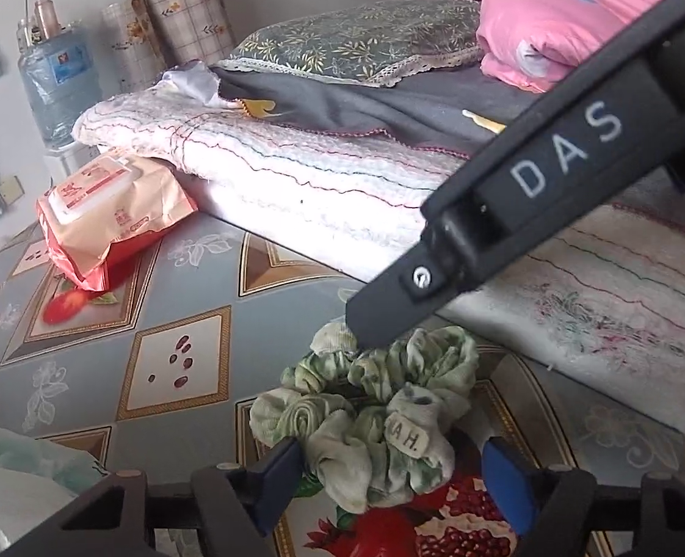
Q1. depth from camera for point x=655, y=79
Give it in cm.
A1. Roughly 5.2 centimeters.

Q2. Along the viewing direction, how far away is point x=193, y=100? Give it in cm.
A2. Looks like 47.9 centimeters.

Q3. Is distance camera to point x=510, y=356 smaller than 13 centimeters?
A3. no

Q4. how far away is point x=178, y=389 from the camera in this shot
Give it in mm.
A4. Approximately 232 millimeters.

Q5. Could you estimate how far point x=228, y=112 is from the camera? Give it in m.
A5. Maybe 0.400 meters.

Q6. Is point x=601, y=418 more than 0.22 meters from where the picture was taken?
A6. no

